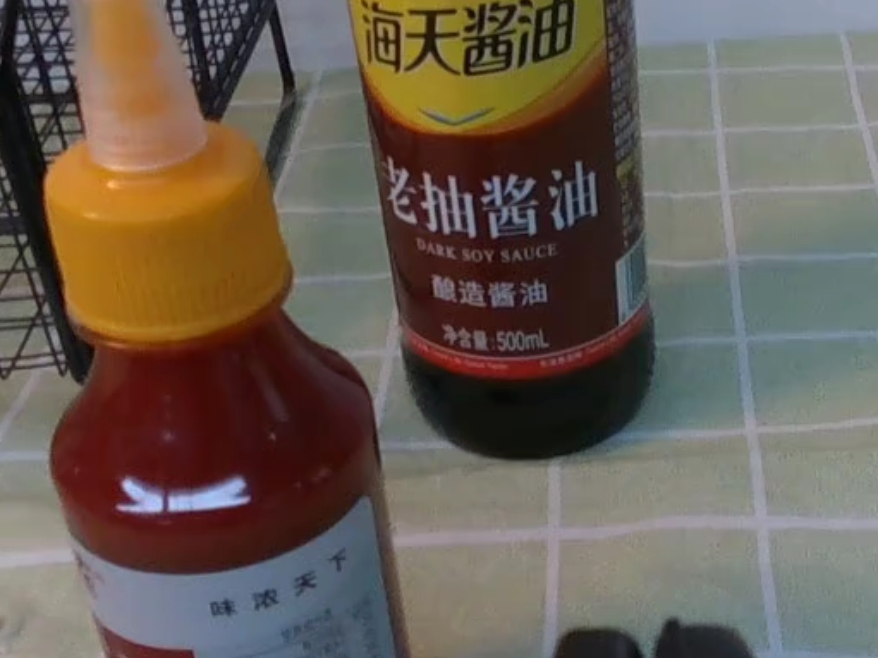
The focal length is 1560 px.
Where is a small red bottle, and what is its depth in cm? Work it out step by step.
Location: (232, 552)
Edge pixels: (51, 460), (373, 409)
Size in pixels = √((373 − 51)² + (460 − 409)²) = 326 px
Physical size ≈ 5.0 cm
Depth = focal length × physical size / size in pixels = 1560 × 5.0 / 326 = 23.9 cm
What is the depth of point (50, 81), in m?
0.403
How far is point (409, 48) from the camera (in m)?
0.328
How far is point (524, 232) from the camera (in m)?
0.351
